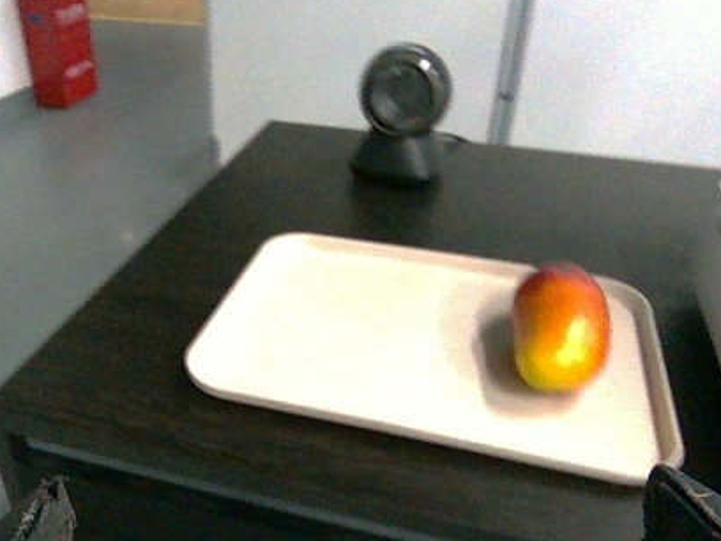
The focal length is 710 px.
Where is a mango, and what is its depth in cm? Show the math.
Position in the image: (561, 329)
Edges: (511, 329), (610, 329)
Size in the image = 610 - 511 = 99 px
Real size ≈ 5.9 cm
Depth = focal length * real size / size in the image = 710 * 5.9 / 99 = 42.3 cm
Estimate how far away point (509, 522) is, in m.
0.374
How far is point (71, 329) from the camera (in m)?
0.518
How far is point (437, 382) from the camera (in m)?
0.464
